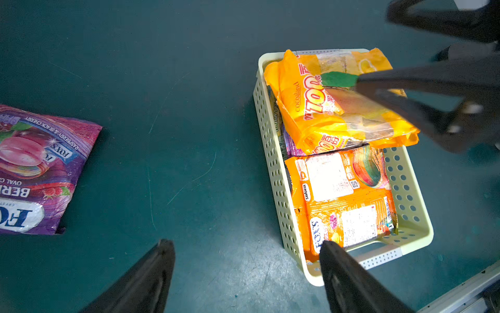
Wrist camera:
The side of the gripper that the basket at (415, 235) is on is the right.
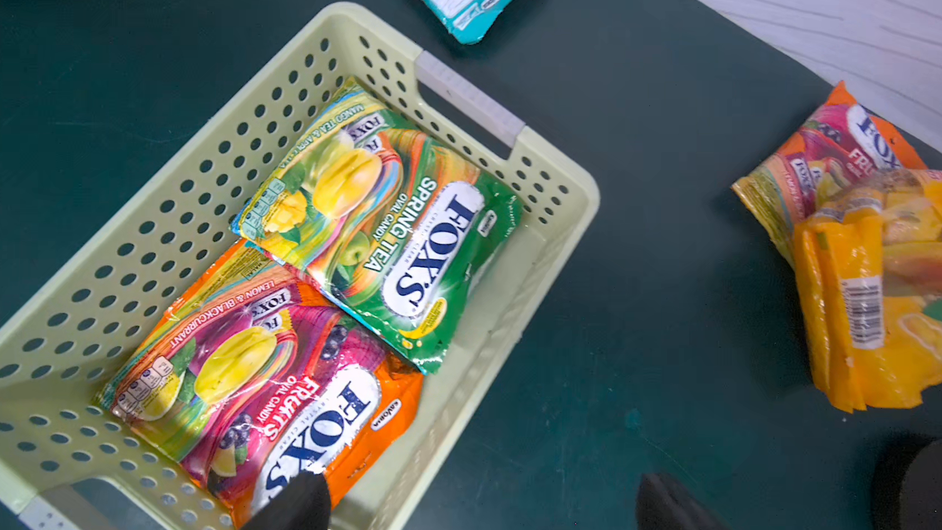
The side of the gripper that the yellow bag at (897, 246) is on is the right.
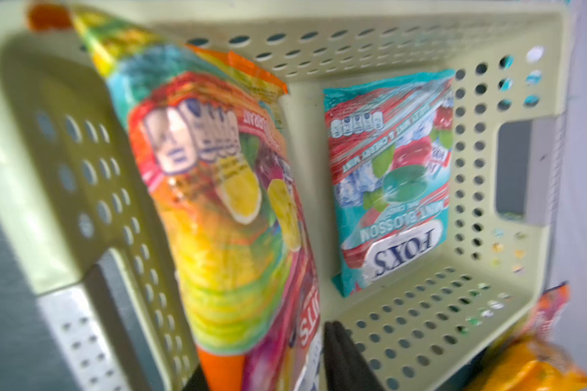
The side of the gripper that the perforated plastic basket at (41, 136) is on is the left.
